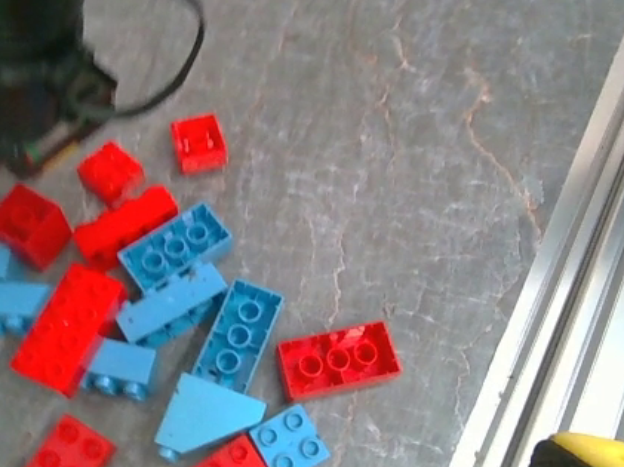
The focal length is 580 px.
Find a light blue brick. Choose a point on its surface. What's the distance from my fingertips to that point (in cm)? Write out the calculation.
Where the fingertips would meet: pixel (246, 457), depth ≈ 9.4 cm
Light blue brick: pixel (191, 239), depth ≈ 36.4 cm
Forward = object depth - fingertip depth = 36.4 - 9.4 = 27.0 cm
Right of the fingertips ≈ -3.0 cm
Down from the fingertips ≈ -3.6 cm
Total distance = √(forward² + right² + down²) = √(27.0² + (-3.0)² + (-3.6)²) = 27.4 cm
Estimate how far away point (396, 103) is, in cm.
43.8
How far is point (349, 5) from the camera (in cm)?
48.4
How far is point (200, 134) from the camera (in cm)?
39.4
